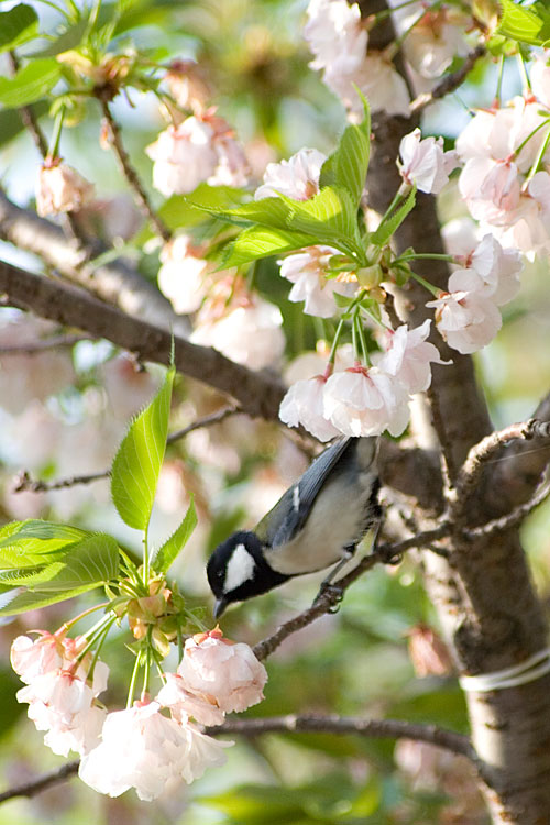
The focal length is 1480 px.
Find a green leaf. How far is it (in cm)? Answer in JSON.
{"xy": [142, 460], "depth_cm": 56.7}
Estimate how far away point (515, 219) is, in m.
0.595
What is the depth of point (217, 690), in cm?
54.5
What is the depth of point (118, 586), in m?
0.583
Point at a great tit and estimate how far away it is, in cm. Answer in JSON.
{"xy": [304, 526], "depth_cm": 74.7}
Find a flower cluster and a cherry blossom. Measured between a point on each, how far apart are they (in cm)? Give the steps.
Flower cluster: pixel (145, 723), depth ≈ 54.2 cm
Cherry blossom: pixel (147, 754), depth ≈ 53.7 cm
Gap across the image ≈ 1.0 cm
Depth gap = 54.2 - 53.7 = 0.5 cm
Distance = √(gap across the image² + depth gap²) = √(1.0² + 0.5²) = 1.1 cm
